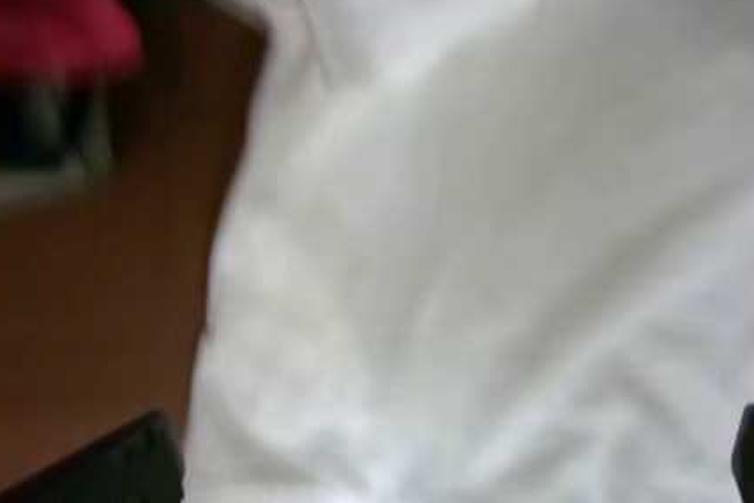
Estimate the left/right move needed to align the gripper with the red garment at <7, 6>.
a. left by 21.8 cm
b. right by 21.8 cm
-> a
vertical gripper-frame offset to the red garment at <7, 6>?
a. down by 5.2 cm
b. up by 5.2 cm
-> b
